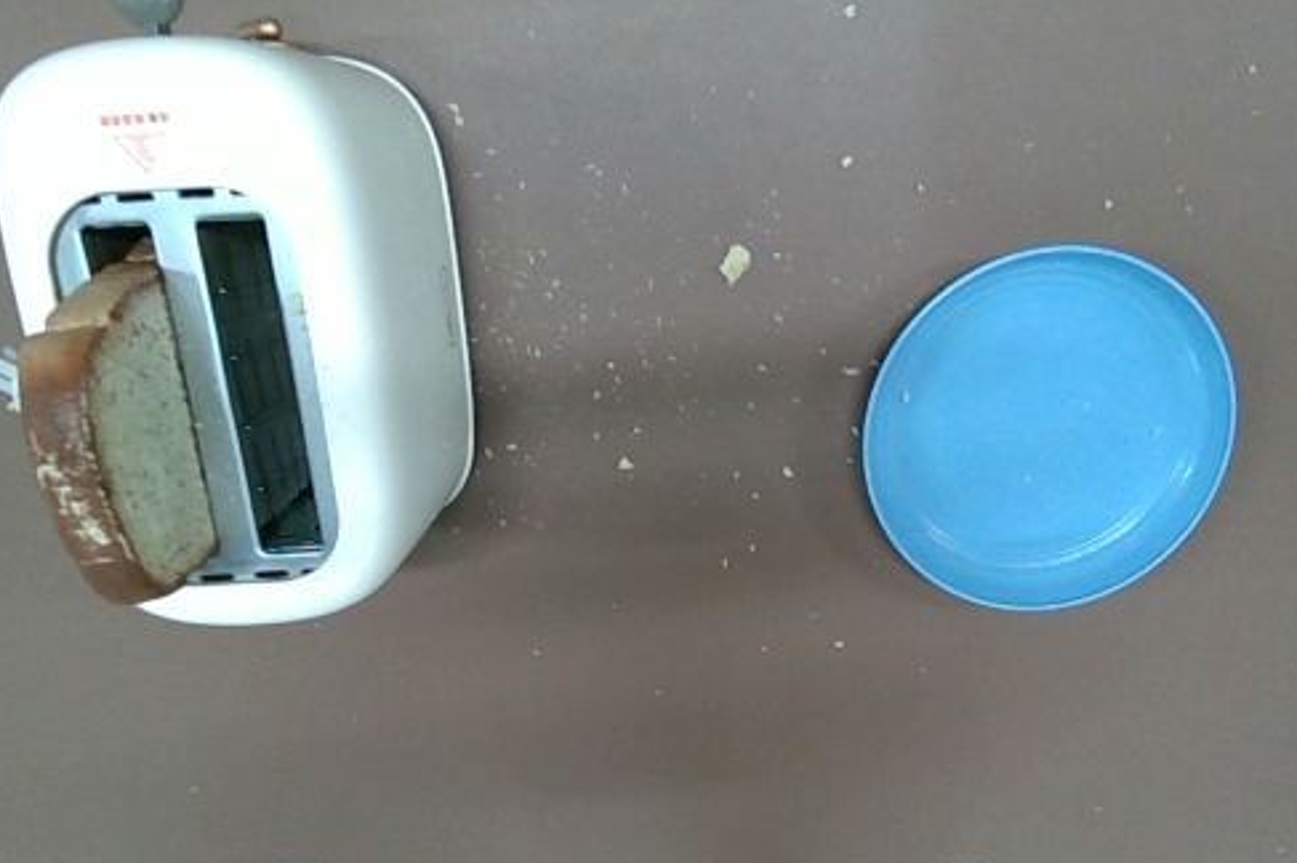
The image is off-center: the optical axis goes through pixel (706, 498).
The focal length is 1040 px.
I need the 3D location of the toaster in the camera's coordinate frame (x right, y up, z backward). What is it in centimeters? (-15.2, 11.7, -36.1)
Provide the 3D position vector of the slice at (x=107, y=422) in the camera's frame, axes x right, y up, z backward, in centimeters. (-19.3, 2.5, -32.9)
